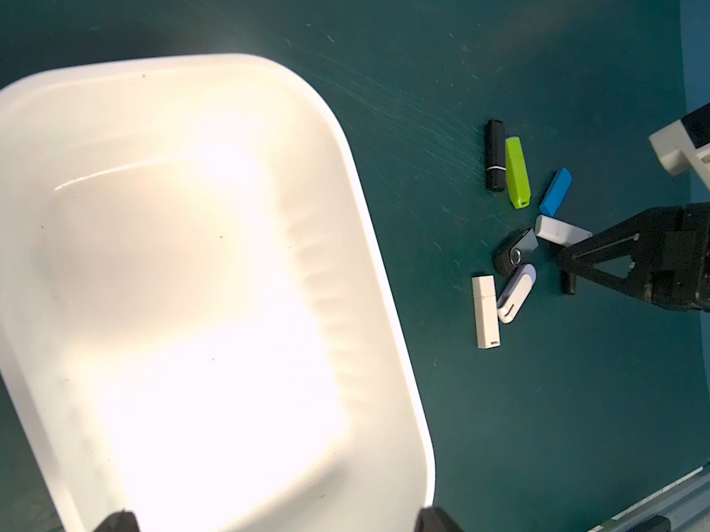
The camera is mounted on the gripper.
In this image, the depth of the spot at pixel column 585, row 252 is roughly 39 centimetres.
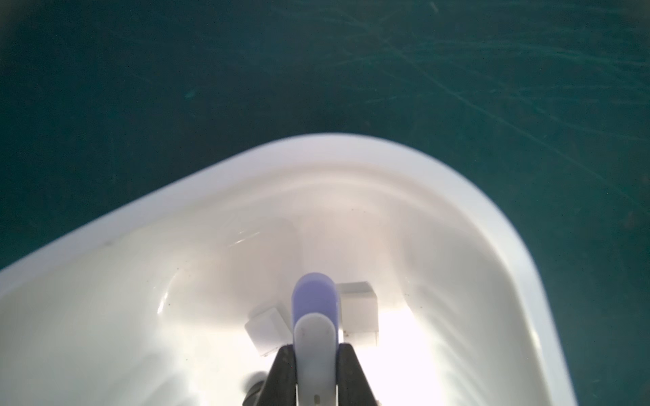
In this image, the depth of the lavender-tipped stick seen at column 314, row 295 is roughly 8 centimetres.
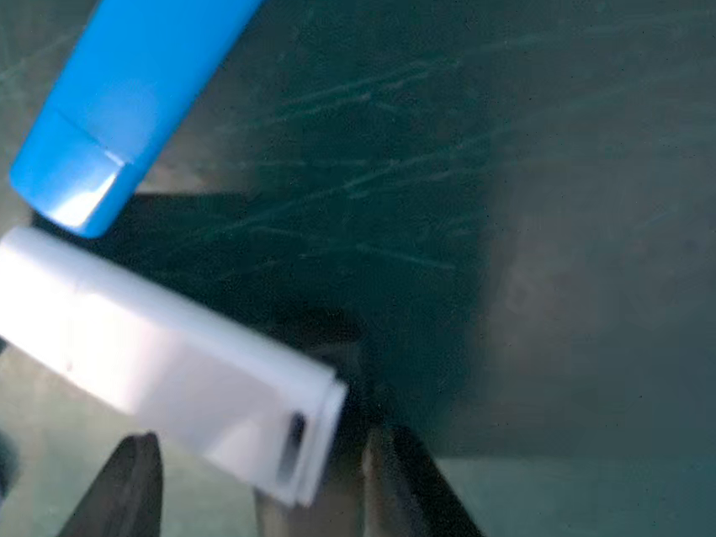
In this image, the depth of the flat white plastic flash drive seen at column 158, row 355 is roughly 9 centimetres.
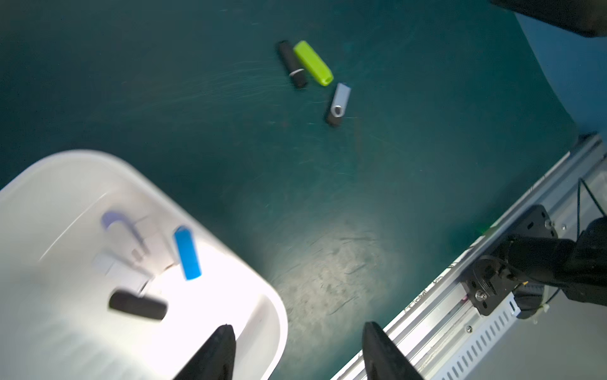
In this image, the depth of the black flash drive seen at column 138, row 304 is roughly 22 centimetres.
